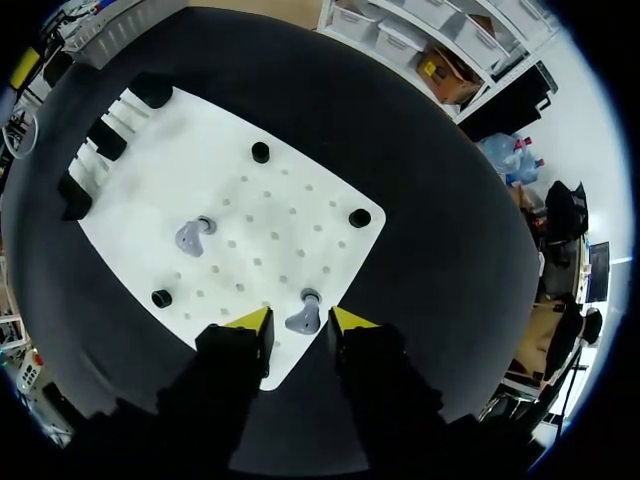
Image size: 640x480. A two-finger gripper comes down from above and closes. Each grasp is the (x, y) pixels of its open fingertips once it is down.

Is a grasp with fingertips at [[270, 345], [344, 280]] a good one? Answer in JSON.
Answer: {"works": true}

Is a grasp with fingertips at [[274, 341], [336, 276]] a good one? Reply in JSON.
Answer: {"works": true}

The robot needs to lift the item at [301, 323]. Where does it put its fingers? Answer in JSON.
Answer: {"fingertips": [[285, 285], [321, 327]]}

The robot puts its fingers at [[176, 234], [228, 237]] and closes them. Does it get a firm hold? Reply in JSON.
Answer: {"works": true}

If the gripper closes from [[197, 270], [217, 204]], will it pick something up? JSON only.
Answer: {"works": true}

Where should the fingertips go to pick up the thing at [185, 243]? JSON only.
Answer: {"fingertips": [[196, 276], [201, 197]]}

